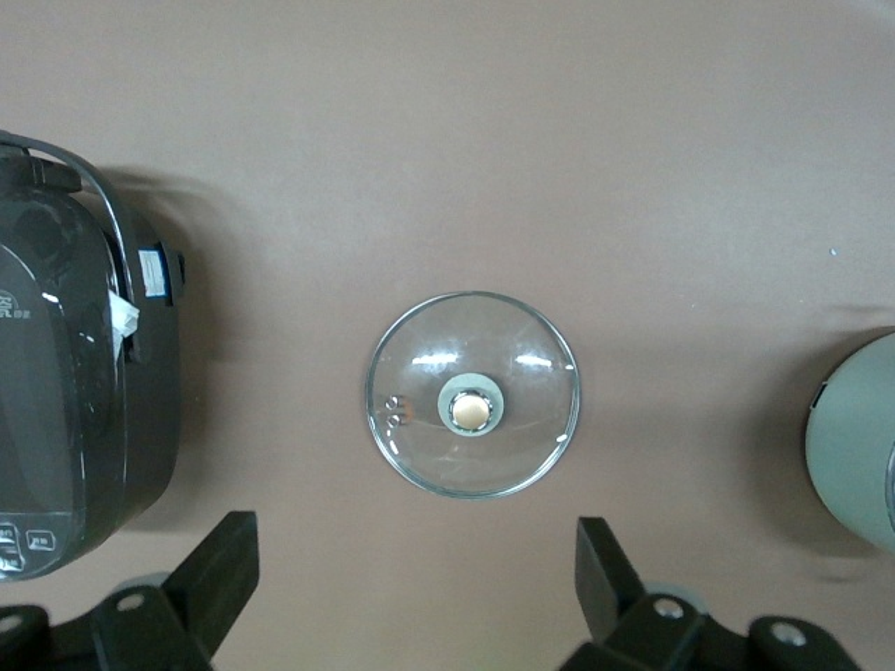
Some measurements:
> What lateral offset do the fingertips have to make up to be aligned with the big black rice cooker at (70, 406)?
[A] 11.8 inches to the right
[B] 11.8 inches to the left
[B] 11.8 inches to the left
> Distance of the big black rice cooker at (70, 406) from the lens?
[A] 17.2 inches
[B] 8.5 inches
[A] 17.2 inches
